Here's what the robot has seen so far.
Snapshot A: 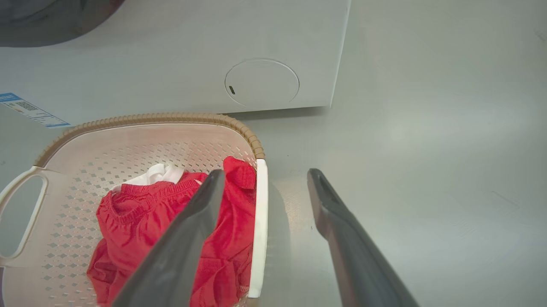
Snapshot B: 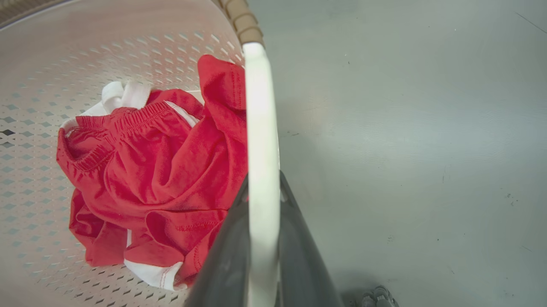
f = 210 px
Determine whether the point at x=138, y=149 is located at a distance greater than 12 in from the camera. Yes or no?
no
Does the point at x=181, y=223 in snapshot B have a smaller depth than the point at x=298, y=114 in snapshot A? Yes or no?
yes
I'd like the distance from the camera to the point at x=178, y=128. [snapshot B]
7.4 in
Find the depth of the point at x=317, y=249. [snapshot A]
11.2 in
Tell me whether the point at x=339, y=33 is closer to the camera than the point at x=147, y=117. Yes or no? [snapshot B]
no
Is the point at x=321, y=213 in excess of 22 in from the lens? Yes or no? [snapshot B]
no
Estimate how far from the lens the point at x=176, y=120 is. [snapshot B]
7.4 in
